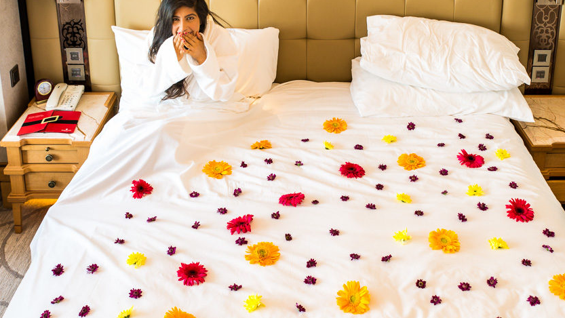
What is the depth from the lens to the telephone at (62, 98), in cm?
327.9
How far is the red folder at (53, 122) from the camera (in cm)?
310.2
